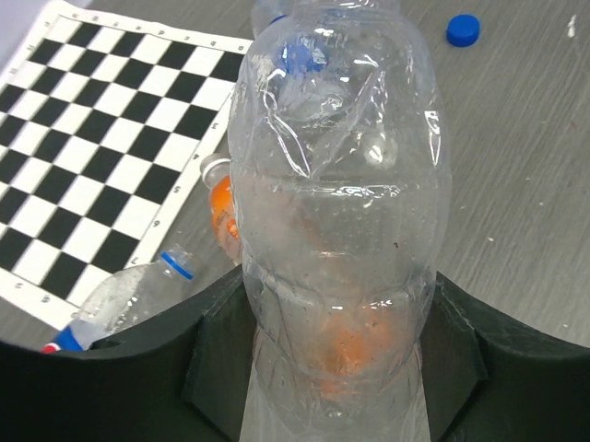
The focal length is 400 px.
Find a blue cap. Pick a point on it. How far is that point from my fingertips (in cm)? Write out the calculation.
Where the fingertips would meet: at (333, 271), depth ≈ 14.9 cm
Blue cap: at (463, 36), depth ≈ 37.1 cm
Forward = object depth - fingertip depth = 37.1 - 14.9 = 22.2 cm
Right of the fingertips ≈ 11.7 cm
Down from the fingertips ≈ -19.2 cm
Straight-line distance = √(forward² + right² + down²) = √(22.2² + 11.7² + (-19.2)²) = 31.6 cm
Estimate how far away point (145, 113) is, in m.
0.418
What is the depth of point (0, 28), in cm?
47.6
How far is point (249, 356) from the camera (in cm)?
12.7
